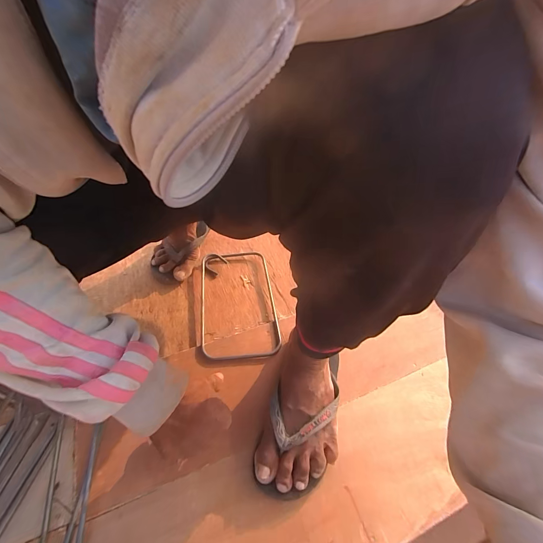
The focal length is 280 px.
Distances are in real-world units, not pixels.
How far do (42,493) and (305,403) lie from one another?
0.342 metres

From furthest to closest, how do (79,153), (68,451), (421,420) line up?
(421,420), (68,451), (79,153)

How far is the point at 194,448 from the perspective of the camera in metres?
0.312

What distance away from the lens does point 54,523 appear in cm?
33.4

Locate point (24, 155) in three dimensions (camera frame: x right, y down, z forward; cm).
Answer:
(-13.6, -6.4, 14.6)

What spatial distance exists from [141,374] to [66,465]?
0.834ft

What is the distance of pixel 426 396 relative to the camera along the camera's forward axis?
0.493 metres

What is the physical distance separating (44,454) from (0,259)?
0.325m

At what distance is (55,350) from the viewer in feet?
0.704

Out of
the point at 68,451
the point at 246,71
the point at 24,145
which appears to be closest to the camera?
the point at 246,71

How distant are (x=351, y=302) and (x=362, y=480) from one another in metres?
0.285

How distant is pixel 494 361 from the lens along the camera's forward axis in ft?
0.599

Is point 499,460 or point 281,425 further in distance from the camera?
point 281,425

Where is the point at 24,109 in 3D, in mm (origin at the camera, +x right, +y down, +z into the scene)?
(-122, -80, 129)

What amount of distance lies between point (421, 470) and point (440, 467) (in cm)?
2.8

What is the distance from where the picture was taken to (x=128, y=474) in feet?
1.222

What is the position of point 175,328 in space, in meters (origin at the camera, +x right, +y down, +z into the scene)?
(-0.180, 0.105, 0.524)

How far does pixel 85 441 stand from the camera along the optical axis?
388mm

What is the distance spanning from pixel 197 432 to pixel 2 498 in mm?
264

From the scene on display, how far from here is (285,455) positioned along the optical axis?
0.380m

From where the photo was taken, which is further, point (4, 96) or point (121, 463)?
point (121, 463)

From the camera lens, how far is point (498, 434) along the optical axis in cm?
17.6

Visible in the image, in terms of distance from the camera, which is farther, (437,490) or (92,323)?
(437,490)
